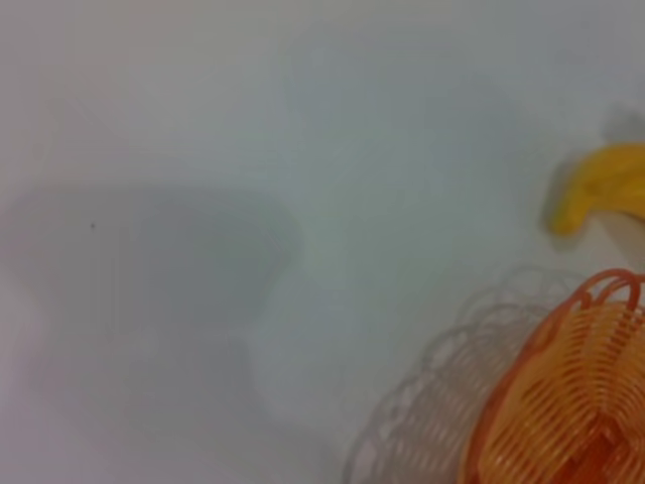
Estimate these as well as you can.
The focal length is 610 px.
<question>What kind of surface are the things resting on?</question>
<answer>A plain, pale grey-white surface</answer>
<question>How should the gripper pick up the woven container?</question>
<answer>Gently, by its rim</answer>
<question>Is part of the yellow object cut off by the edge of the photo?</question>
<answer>Yes, on the right</answer>
<question>What's the as-the-crow-flies distance from the basket at (569, 404) to the spot at (417, 58)?</question>
<answer>194 millimetres.</answer>
<question>Estimate the camera's range to the spot at (142, 395).</question>
<answer>198 millimetres.</answer>
<question>The spot at (417, 58) or the basket at (569, 404), which one's closer?</question>
<answer>The basket at (569, 404).</answer>
